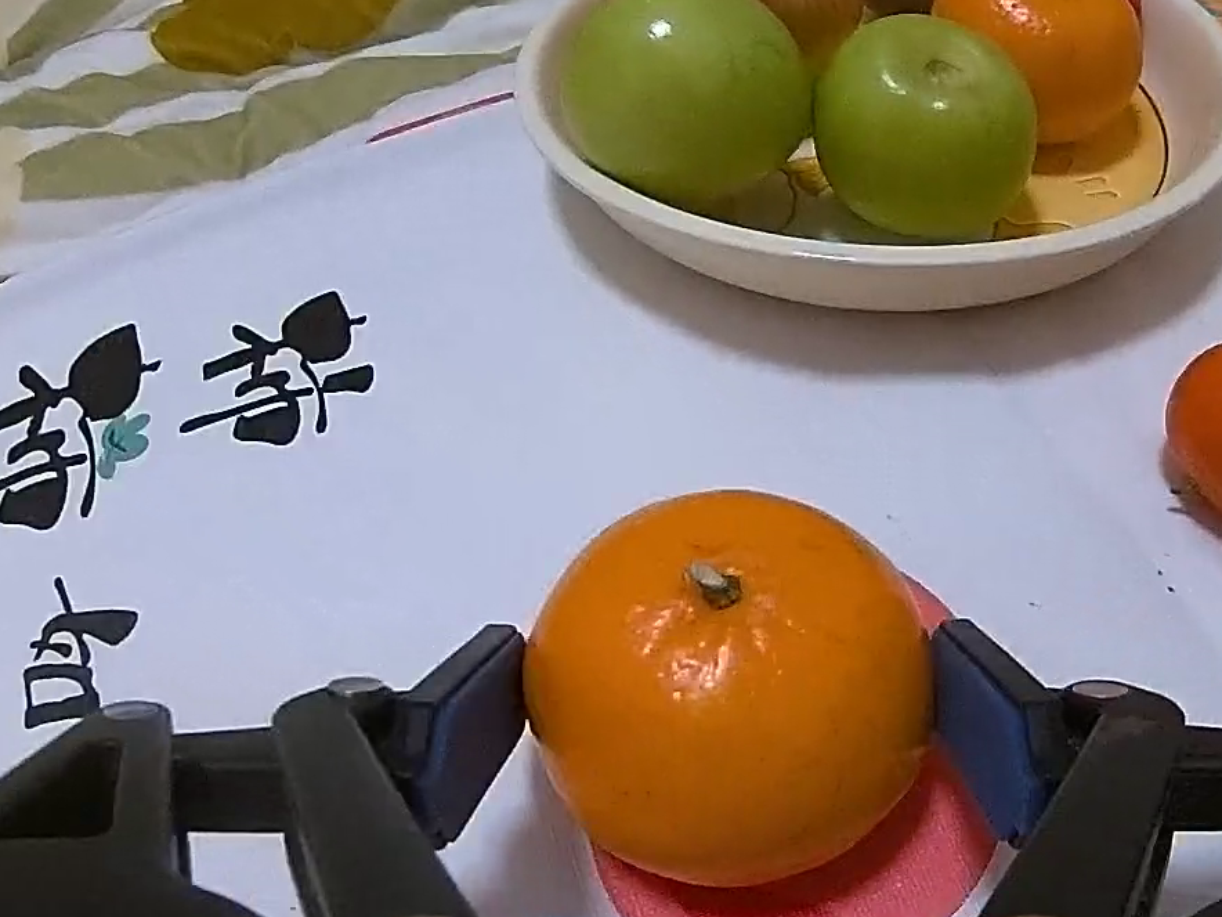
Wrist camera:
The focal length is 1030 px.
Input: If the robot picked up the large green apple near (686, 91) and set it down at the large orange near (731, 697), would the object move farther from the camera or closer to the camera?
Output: Closer
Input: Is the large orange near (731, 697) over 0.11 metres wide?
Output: No
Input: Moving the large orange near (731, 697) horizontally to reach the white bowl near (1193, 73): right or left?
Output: Right
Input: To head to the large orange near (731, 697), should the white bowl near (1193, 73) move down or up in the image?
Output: Down
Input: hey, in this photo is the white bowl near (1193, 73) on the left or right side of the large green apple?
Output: Right
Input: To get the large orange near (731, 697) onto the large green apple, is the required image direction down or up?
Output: Up
